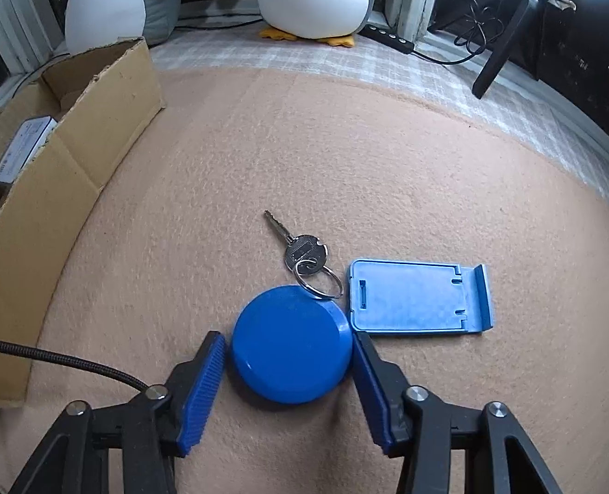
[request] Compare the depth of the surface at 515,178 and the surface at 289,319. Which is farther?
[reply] surface at 515,178
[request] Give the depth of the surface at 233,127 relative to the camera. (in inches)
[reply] 7.2
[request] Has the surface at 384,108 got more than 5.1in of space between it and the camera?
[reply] Yes
